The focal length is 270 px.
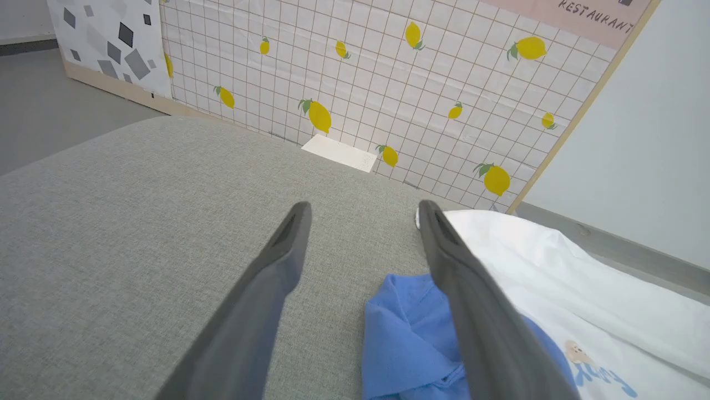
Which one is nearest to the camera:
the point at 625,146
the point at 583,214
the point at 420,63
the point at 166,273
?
the point at 166,273

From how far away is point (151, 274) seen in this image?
0.19m

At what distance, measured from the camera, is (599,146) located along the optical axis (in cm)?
87.1

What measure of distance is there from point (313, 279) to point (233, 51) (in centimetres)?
87.4

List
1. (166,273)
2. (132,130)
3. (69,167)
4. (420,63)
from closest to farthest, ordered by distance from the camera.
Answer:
(166,273), (69,167), (132,130), (420,63)

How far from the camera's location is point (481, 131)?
2.533 ft

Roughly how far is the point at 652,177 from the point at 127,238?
4.491 ft

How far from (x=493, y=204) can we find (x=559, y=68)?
0.42m

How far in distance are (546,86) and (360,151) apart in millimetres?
534

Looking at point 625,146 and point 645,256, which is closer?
point 625,146

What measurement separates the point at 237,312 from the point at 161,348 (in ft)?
0.47

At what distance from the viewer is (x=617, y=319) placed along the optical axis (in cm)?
24.1

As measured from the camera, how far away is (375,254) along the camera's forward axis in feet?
0.83

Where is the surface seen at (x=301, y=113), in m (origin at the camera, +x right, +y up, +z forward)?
(-0.176, 0.249, 0.893)

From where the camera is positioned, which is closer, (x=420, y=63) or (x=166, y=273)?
(x=166, y=273)

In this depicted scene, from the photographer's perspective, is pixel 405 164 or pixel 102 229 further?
pixel 405 164

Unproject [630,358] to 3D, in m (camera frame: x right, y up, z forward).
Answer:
(0.245, -0.151, 0.223)

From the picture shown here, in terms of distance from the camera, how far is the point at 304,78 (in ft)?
2.71

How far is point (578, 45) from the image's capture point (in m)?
0.62

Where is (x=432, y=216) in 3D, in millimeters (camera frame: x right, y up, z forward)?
(28, -10, 96)

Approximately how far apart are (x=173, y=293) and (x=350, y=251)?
0.460 feet

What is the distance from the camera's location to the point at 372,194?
0.34 m

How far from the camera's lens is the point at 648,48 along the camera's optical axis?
0.71 m
